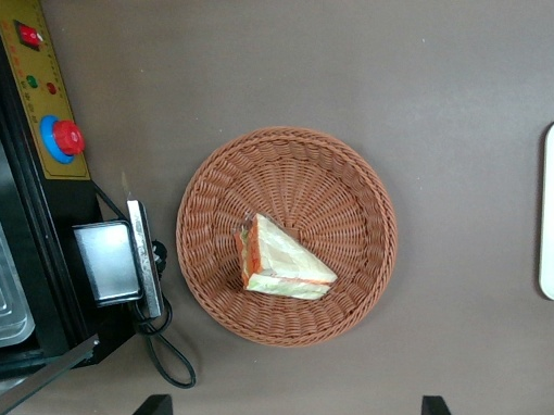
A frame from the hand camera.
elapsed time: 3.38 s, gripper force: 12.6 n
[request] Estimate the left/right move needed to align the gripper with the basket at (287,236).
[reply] 4.5 cm left
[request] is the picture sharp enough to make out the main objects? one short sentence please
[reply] yes, the main objects are clear enough to make out.
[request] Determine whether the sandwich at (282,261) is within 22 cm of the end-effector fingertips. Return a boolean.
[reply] false
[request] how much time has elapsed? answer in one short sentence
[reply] the elapsed time is 3.38 s.
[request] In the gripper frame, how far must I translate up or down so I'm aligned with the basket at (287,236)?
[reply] 2.6 cm up
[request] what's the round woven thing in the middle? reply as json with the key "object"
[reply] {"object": "basket"}
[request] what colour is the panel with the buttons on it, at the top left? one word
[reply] yellow
